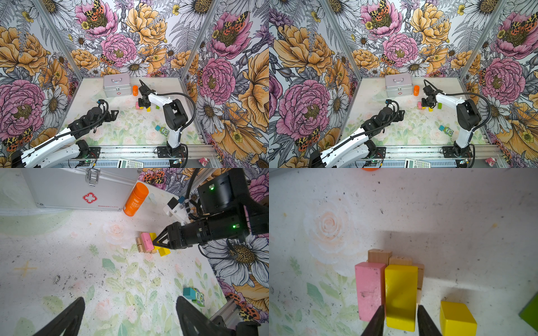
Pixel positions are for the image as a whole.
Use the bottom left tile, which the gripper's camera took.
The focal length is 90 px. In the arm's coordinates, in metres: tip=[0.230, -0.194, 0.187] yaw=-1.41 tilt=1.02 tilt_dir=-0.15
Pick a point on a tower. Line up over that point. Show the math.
Tower: pixel (145, 243)
Spot straight below the gripper: (97, 302)
Error right in the picture ≈ 0.128 m
Error up in the picture ≈ 0.170 m
Picture right, in the arm's axes = (cos(yaw), sin(yaw)) = (cos(-1.41), sin(-1.41)) = (0.160, -0.987)
Picture up, in the arm's axes = (-sin(yaw), cos(yaw)) = (0.987, 0.160)
Move = error right × picture right + error up × picture up = 0.128 × (0.160, -0.987) + 0.170 × (0.987, 0.160) = (0.188, -0.099) m
Goal = tip + move = (0.230, -0.194) + (0.188, -0.099) = (0.418, -0.293) m
Length of the move = √(0.188² + (-0.099)²) = 0.212 m
Lined up to begin with (within 0.02 m)? 0.212 ≥ 0.02, so no
